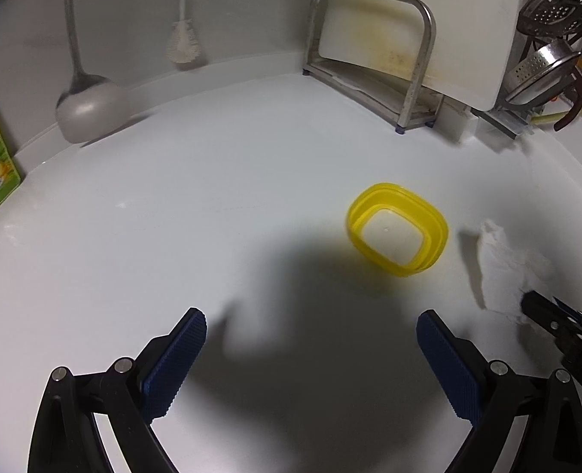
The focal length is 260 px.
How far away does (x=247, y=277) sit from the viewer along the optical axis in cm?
16.4

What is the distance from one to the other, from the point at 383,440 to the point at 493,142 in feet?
1.44

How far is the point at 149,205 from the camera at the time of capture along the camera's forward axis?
0.647ft

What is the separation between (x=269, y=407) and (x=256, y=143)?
8.92 inches

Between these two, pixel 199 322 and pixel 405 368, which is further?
pixel 405 368

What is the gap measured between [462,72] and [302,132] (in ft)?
0.61

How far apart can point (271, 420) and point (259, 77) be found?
1.415 feet

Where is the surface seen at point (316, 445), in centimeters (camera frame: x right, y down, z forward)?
(1.1, 10.9, 10.5)

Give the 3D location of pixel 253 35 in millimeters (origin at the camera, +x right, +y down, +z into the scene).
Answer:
(-63, -302, 308)

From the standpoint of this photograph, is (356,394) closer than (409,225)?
Yes

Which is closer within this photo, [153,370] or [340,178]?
[153,370]

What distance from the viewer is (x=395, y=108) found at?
0.911ft

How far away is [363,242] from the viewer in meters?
0.18

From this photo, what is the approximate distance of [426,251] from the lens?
18.0cm

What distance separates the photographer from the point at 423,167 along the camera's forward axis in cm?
24.6

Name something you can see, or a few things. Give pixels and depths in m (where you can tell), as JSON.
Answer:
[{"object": "yellow open box", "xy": [396, 229], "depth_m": 0.193}, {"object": "ladle", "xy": [84, 109]}, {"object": "brush", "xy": [185, 40], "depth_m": 0.255}, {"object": "white cutting board", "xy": [462, 28]}]

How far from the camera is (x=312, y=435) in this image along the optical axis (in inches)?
4.27

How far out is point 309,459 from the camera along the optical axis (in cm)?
10.0
